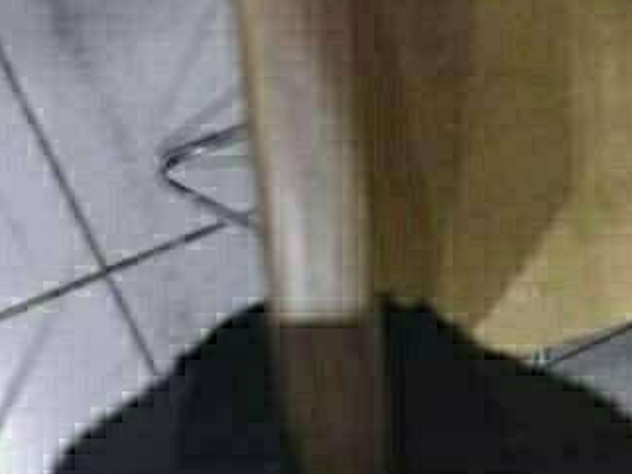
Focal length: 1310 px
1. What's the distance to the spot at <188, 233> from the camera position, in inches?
38.4 inches
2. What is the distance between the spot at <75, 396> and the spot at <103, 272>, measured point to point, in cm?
11.9 centimeters
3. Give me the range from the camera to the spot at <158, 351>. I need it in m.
1.015 meters
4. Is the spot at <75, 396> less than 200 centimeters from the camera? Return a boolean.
true
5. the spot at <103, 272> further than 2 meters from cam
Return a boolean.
false
